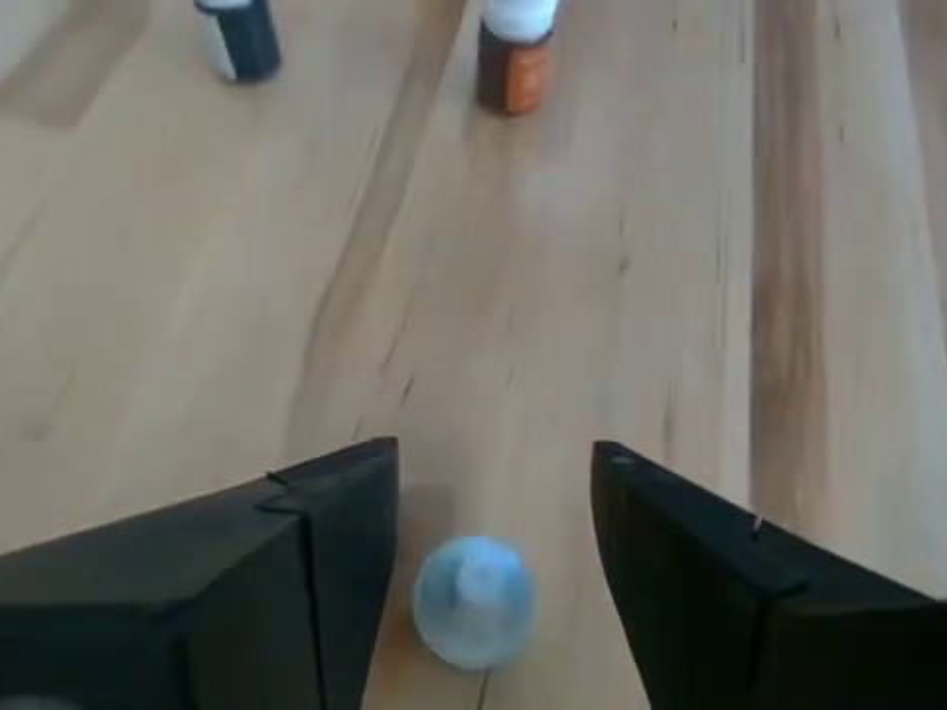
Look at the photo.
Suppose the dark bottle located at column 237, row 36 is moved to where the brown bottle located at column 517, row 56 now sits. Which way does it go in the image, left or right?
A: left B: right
B

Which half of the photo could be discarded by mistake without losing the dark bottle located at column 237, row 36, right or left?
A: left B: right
B

